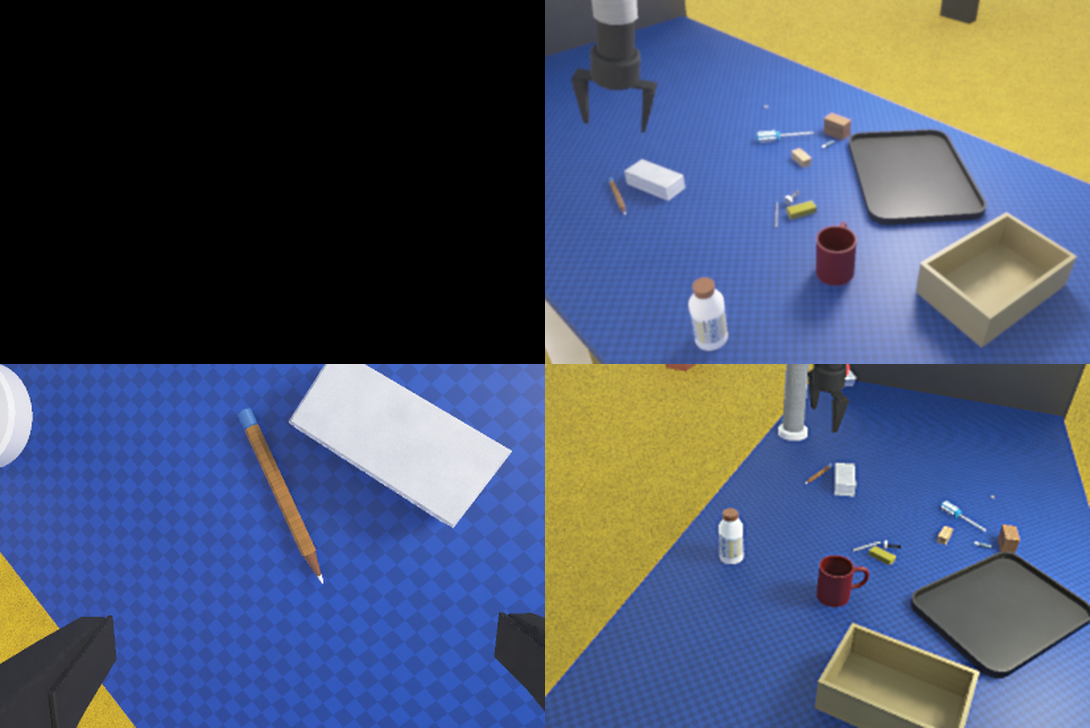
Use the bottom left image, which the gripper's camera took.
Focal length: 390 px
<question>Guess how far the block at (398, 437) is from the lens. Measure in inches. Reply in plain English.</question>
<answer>Roughly 8.7 inches.</answer>
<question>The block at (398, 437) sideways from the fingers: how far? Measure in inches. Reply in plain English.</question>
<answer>Probably 2.7 inches to the right.</answer>
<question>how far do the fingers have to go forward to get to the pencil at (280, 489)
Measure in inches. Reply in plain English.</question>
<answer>About 6.9 inches along the axis.</answer>
